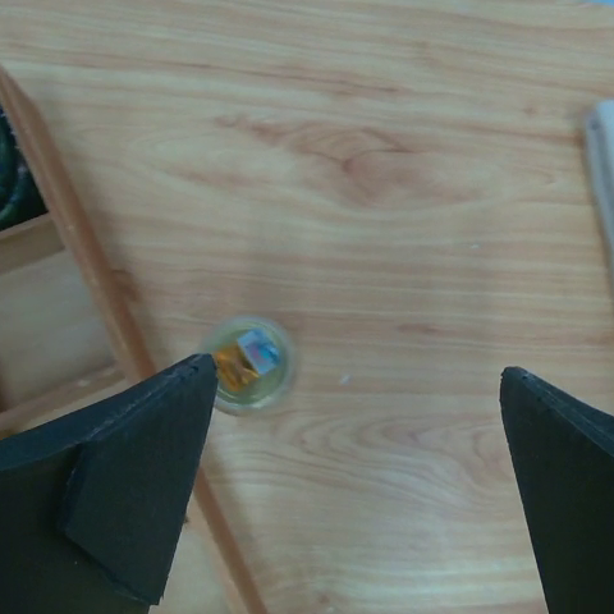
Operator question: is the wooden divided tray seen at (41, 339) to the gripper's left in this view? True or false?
true
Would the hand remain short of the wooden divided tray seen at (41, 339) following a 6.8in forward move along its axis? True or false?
false
